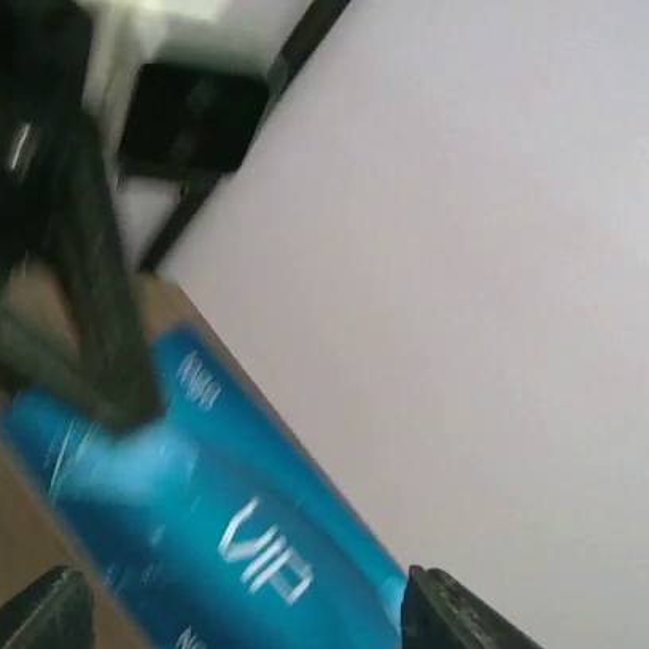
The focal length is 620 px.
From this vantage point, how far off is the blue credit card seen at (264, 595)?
About 11.9 cm
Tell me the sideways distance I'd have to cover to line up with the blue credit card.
Right by 0.3 cm
